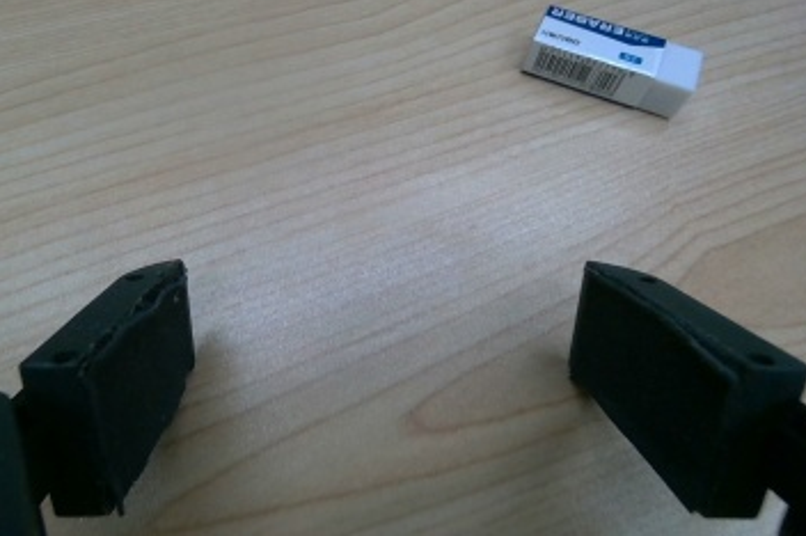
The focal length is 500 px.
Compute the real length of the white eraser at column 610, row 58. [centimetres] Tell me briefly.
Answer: Somewhere around 4.2 centimeters.
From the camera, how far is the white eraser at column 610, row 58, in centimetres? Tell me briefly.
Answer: Close to 13.0 centimeters.
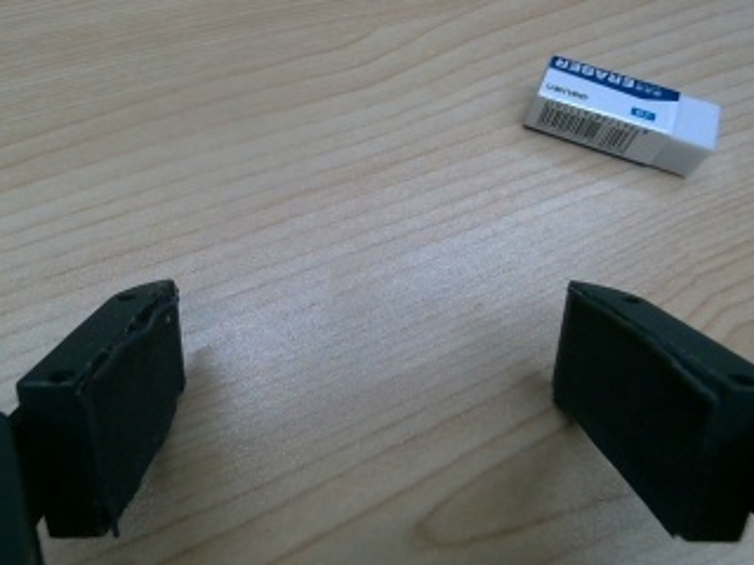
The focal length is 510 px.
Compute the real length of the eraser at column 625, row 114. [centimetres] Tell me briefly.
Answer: Somewhere around 4.3 centimeters.
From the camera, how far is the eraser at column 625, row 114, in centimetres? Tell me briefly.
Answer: Close to 12.5 centimeters.
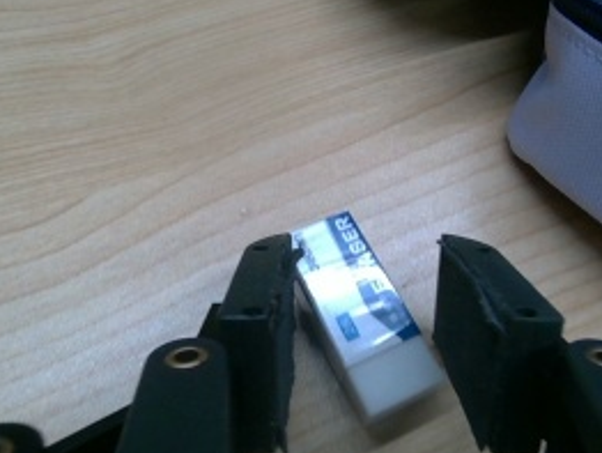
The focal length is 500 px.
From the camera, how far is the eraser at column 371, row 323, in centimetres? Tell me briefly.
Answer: Close to 10.1 centimeters.
